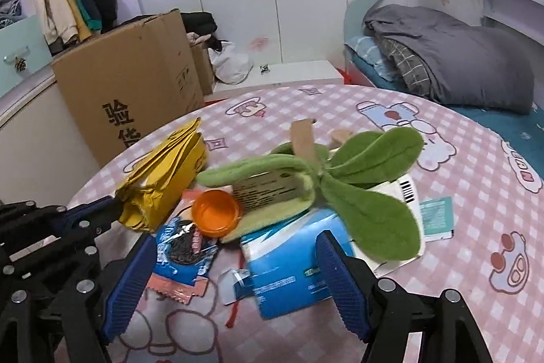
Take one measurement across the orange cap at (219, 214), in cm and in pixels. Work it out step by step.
Actual size ≈ 3.3 cm
Endpoints: (190, 214), (243, 214)
Apparent size = 243 - 190 = 53 px
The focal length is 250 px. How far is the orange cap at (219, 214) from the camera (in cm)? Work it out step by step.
Depth = focal length * actual size / apparent size = 250 * 3.3 / 53 = 15.6 cm
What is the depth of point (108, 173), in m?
0.263
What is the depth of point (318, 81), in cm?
108.8
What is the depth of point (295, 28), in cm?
120.0
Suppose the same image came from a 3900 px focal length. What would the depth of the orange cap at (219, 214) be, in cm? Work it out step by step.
Depth = focal length * actual size / apparent size = 3900 * 3.3 / 53 = 242.8 cm
